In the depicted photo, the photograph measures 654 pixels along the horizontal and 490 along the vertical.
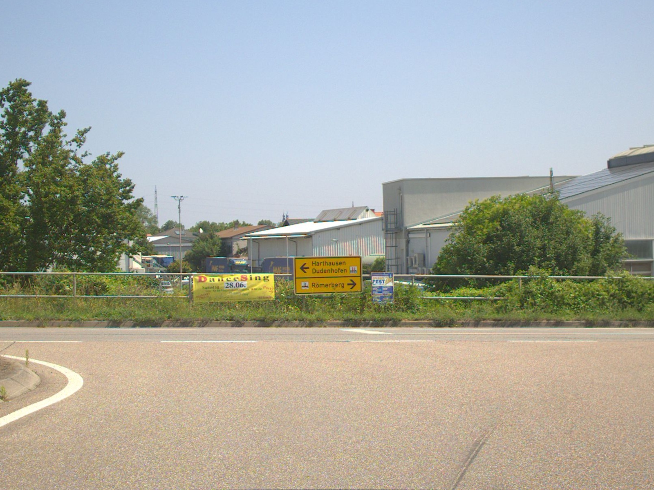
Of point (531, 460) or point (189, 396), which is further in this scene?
point (189, 396)

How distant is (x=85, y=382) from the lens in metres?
15.1

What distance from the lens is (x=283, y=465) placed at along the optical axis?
939 centimetres

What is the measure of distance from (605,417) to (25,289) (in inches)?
1063

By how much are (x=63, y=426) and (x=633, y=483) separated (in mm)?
4929

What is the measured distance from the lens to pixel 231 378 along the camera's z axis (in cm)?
1586

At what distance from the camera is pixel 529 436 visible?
422 inches

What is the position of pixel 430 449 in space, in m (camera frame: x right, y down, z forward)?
(0.74, 1.45, 10.01)

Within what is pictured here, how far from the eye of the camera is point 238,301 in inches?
1354

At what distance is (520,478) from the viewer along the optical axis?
873cm

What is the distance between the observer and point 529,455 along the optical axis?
9.67 metres

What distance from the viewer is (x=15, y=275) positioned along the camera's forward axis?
37.4 metres

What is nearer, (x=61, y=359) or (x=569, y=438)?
(x=569, y=438)

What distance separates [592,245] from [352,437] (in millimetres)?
39133

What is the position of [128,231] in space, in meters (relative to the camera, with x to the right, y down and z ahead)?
(-5.60, -0.39, 39.56)

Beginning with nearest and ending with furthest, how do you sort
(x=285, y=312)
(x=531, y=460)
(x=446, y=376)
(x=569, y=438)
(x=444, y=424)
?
(x=531, y=460) < (x=569, y=438) < (x=444, y=424) < (x=446, y=376) < (x=285, y=312)

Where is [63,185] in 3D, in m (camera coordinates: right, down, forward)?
(-7.16, -1.60, 38.09)

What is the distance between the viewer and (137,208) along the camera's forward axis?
4275 cm

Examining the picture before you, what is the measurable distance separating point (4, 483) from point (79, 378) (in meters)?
7.05

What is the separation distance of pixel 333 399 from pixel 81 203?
1007 inches

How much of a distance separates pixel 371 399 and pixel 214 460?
394 centimetres

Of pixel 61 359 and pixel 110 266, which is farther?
pixel 110 266

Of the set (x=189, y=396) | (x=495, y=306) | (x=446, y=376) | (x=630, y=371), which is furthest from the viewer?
(x=495, y=306)
